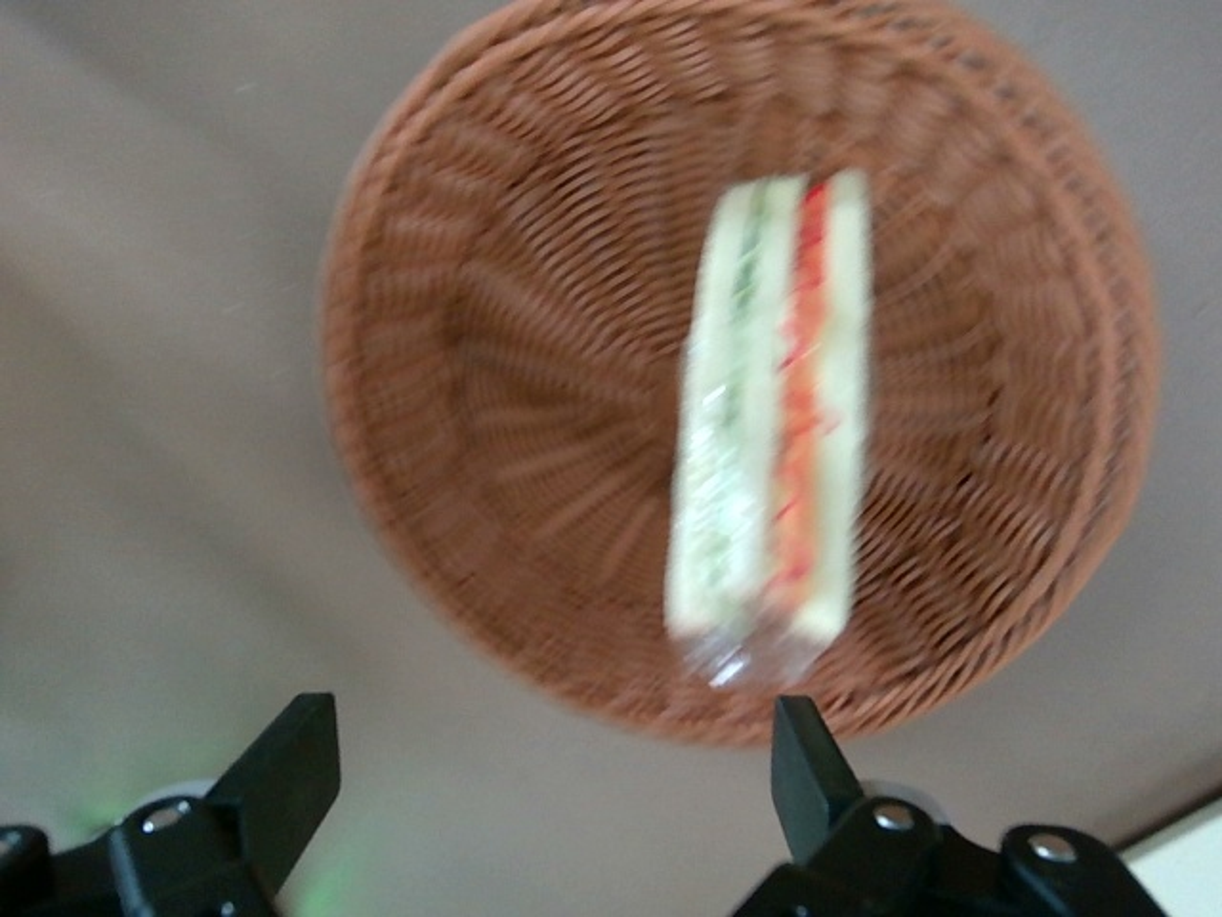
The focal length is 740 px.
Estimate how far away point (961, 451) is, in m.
0.28
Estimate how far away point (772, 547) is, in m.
0.20
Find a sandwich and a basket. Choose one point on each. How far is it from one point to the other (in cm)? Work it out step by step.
Sandwich: at (774, 411), depth ~ 21.4 cm
Basket: at (495, 344), depth ~ 31.5 cm
Offset in the image plane ~ 10.3 cm
Depth offset = 31.5 - 21.4 = 10.1 cm
Distance = sqrt(offset in the image plane**2 + depth offset**2) = sqrt(10.3**2 + 10.1**2) = 14.4 cm
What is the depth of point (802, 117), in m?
0.25
